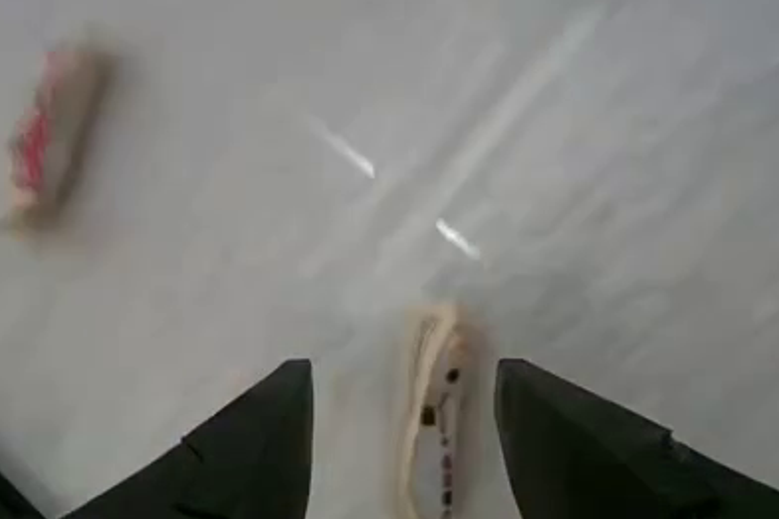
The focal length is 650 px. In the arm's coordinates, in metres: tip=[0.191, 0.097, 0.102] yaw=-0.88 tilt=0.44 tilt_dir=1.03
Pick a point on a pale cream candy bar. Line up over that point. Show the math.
Pale cream candy bar: pixel (435, 428)
Going straight down, the gripper lands at: (425, 366)
Gap right in the picture ≈ 0.003 m
Gap up in the picture ≈ -0.020 m
Picture right, in the arm's axes = (cos(yaw), sin(yaw)) = (cos(-0.88), sin(-0.88)) = (0.637, -0.771)
Picture up, in the arm's axes = (-sin(yaw), cos(yaw)) = (0.771, 0.637)
Move = gap right × picture right + gap up × picture up = 0.003 × (0.637, -0.771) + (-0.020) × (0.771, 0.637) = (-0.014, -0.015) m
New position = tip + move = (0.191, 0.097) + (-0.014, -0.015) = (0.177, 0.082) m
Distance to move = √((-0.014)² + (-0.015)²) = 0.021 m
Already lined up (within 0.02 m)? 0.021 ≥ 0.02, so no
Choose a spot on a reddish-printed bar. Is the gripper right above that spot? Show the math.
Reddish-printed bar: pixel (56, 139)
Going straight down, the gripper lands at: (425, 366)
Gap right in the picture ≈ -0.127 m
Gap up in the picture ≈ 0.077 m
Picture right, in the arm's axes = (cos(yaw), sin(yaw)) = (cos(-0.88), sin(-0.88)) = (0.637, -0.771)
Picture up, in the arm's axes = (-sin(yaw), cos(yaw)) = (0.771, 0.637)
Move = gap right × picture right + gap up × picture up = -0.127 × (0.637, -0.771) + 0.077 × (0.771, 0.637) = (-0.022, 0.147) m
New position = tip + move = (0.191, 0.097) + (-0.022, 0.147) = (0.169, 0.244) m
Distance to move = √((-0.022)² + 0.147²) = 0.149 m
Lined up (within 0.02 m)? 0.149 ≥ 0.02, so no
